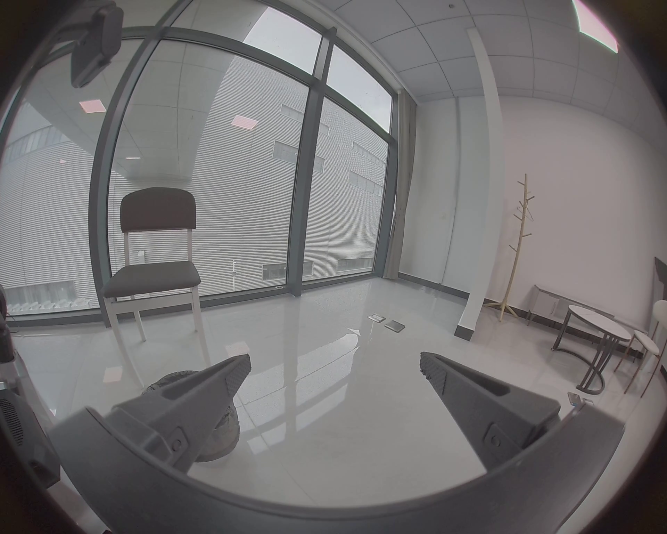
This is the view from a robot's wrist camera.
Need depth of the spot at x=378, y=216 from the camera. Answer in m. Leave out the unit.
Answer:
2.486
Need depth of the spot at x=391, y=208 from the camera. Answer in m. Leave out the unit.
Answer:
2.446
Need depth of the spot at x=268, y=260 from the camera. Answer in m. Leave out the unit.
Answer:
1.529
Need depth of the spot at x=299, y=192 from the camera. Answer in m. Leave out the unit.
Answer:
1.454
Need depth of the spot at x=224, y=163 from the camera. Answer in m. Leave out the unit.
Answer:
1.075
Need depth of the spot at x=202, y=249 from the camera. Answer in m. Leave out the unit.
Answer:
1.124
